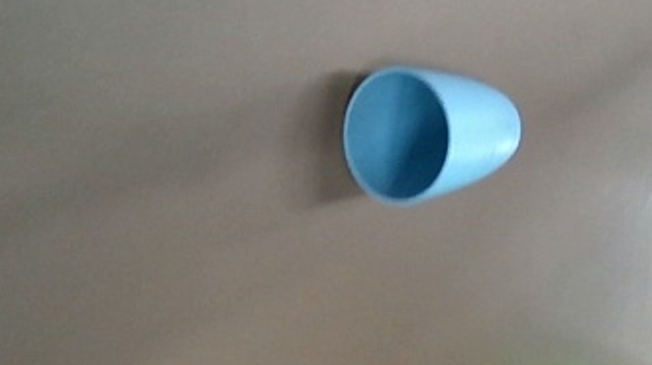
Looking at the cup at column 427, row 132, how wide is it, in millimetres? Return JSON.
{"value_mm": 70}
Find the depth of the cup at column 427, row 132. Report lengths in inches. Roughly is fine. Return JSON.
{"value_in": 19}
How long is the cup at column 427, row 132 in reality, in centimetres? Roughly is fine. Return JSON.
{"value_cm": 11}
